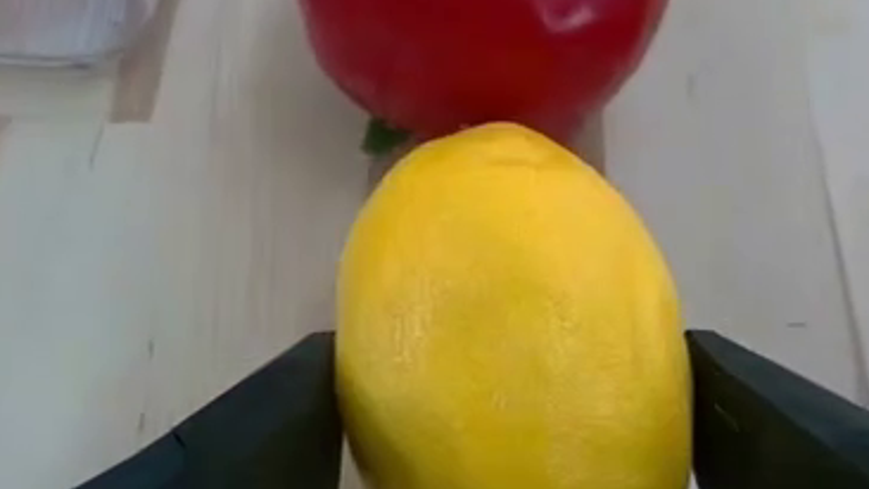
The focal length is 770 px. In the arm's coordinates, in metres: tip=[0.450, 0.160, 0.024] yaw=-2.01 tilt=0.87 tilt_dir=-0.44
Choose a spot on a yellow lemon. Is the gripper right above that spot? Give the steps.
Yellow lemon: at (511, 359)
Going straight down, the gripper lands at: (517, 375)
Gap right in the picture ≈ -0.003 m
Gap up in the picture ≈ -0.007 m (measured in the arm's xy plane; from this camera angle, the point appears above the landing spot)
Picture right, in the arm's axes = (cos(yaw), sin(yaw)) = (cos(-2.01), sin(-2.01)) = (-0.425, -0.905)
Picture up, in the arm's axes = (-sin(yaw), cos(yaw)) = (0.905, -0.425)
Move = gap right · picture right + gap up · picture up = -0.003 · (-0.425, -0.905) + (-0.007) · (0.905, -0.425) = (-0.005, 0.006) m
New position = tip + move = (0.450, 0.160) + (-0.005, 0.006) = (0.445, 0.166) m
Length of the move = √((-0.005)² + 0.006²) = 0.008 m
Lined up (within 0.02 m)? 0.008 < 0.02, so yes
